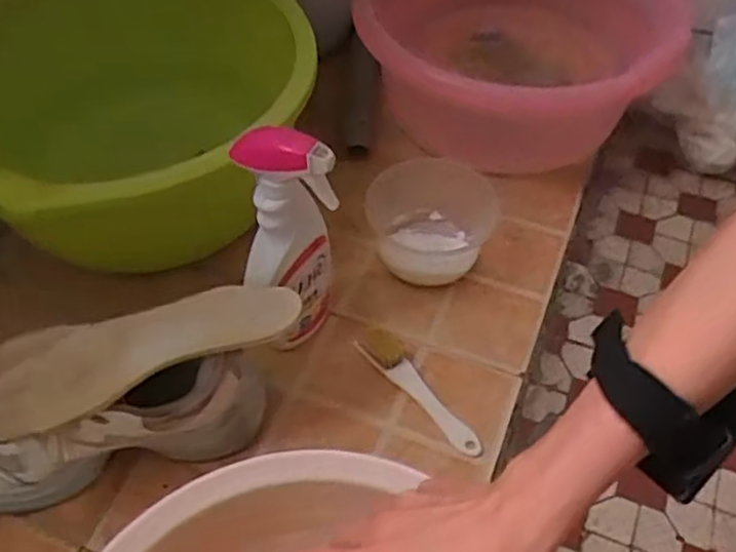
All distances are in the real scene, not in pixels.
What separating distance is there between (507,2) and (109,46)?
21.11 inches

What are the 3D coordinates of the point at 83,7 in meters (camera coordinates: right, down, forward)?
(-0.305, -0.288, 0.765)

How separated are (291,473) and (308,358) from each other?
20.7cm

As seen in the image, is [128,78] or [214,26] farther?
[128,78]

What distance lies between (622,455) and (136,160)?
0.89 m

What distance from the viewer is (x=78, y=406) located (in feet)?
1.77

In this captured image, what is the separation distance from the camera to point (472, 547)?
36.4 cm

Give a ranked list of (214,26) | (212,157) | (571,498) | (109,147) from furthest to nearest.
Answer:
1. (109,147)
2. (214,26)
3. (212,157)
4. (571,498)

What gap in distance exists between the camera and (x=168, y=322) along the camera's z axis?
57.0 cm

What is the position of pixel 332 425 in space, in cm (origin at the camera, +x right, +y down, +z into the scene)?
(-3.3, 13.8, 66.0)

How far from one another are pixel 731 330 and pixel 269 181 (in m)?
0.35

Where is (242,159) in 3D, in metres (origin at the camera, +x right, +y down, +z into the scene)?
(-0.097, -0.090, 0.552)

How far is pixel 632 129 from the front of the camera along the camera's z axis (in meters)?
0.95

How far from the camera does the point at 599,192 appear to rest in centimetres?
86.7

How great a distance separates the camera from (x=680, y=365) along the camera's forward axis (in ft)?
1.10

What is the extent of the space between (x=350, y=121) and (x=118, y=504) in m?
0.66

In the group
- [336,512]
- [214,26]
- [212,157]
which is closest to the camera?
[336,512]

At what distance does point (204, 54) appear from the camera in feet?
2.75

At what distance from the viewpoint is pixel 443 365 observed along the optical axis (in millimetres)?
708

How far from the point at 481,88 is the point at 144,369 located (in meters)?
0.44

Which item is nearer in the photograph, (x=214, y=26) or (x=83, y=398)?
(x=83, y=398)

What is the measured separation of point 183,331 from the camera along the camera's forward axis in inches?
22.22

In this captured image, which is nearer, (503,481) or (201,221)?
(503,481)
